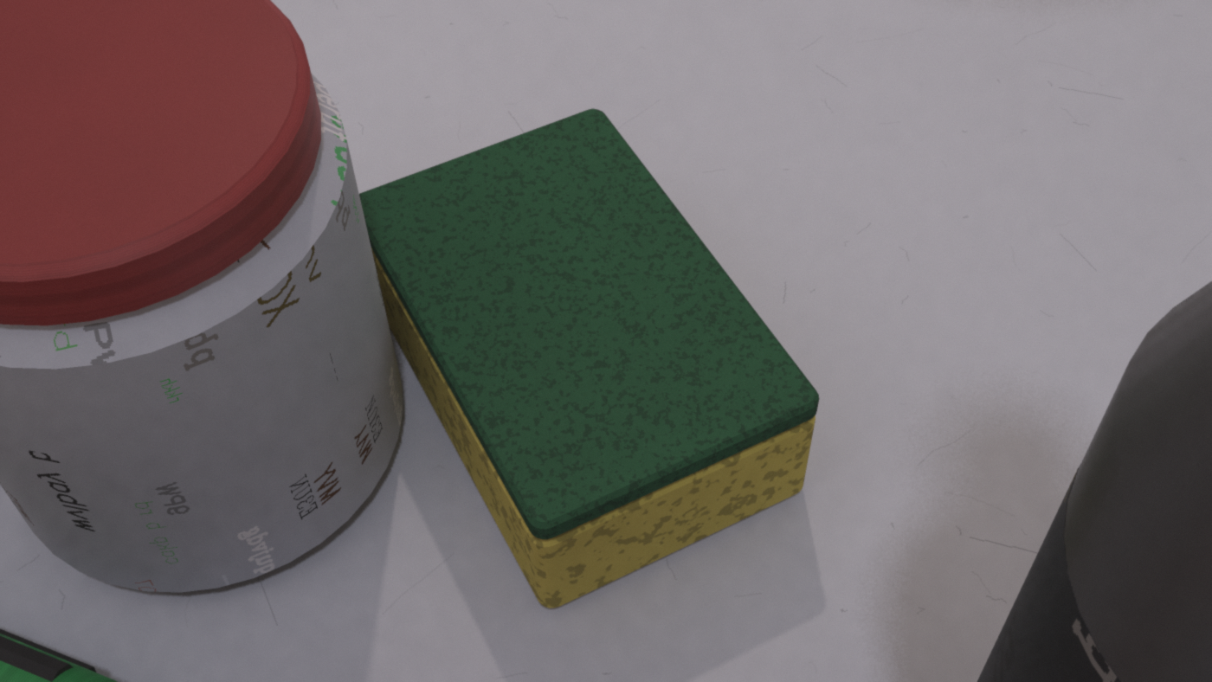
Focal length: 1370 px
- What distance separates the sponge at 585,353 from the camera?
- 11.4 in
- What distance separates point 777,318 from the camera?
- 13.4 in
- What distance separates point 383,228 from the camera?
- 12.3 in
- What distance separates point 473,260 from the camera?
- 12.0 in
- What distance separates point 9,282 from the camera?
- 8.5 in
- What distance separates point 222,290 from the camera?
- 9.2 in
